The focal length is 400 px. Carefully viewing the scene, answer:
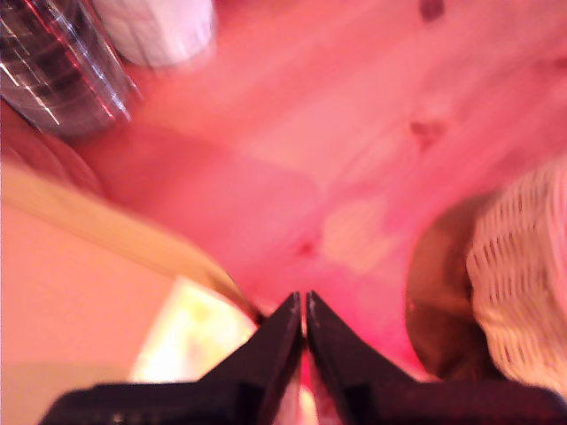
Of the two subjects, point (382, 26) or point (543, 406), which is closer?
point (543, 406)

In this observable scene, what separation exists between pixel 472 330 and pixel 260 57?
29.5 centimetres

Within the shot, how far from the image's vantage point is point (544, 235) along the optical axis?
20.7 cm

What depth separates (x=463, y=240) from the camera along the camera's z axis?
1.060ft

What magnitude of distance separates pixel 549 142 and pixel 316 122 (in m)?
0.208

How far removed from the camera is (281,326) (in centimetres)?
10.5

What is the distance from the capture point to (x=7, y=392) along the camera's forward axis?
234 millimetres

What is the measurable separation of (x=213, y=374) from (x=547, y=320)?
18.9 centimetres

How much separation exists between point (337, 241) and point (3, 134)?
26.4cm

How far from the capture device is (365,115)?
35.8 centimetres

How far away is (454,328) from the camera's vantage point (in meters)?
0.299

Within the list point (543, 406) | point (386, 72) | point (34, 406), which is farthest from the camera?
point (386, 72)

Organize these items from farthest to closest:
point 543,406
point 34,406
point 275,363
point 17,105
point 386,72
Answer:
point 386,72 → point 17,105 → point 34,406 → point 275,363 → point 543,406

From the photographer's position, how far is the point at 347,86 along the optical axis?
36.8cm

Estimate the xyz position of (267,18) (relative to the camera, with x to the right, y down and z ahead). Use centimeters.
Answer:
(-2.1, -19.3, 39.0)

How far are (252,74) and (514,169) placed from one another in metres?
0.245

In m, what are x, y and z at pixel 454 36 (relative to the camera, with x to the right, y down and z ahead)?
(0.160, -0.176, 0.393)

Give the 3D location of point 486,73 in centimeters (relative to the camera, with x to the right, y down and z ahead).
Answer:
(18.6, -13.6, 38.0)

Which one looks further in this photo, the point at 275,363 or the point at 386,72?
the point at 386,72

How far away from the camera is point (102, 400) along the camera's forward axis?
0.055m

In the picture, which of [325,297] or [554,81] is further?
[554,81]

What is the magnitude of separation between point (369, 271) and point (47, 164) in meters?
0.256

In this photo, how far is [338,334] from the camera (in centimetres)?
9.9
